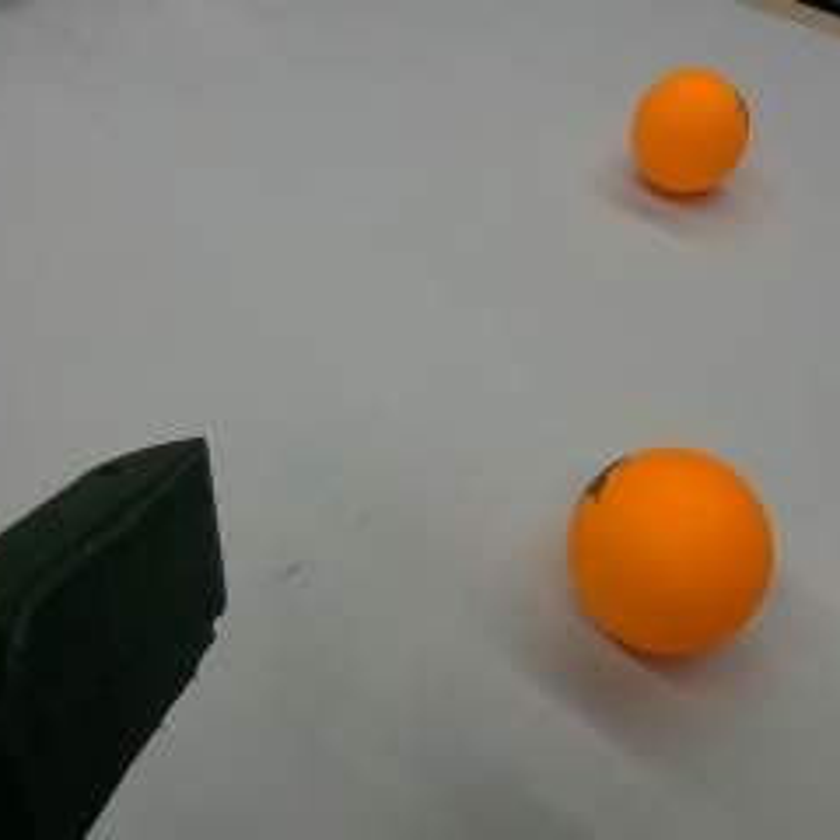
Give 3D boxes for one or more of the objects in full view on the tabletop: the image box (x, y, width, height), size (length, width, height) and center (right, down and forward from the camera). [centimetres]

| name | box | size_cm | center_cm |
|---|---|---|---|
| orange ball | [567, 448, 207, 206] | [3.5, 3.0, 3.9] | [4.6, 3.1, 14.5] |

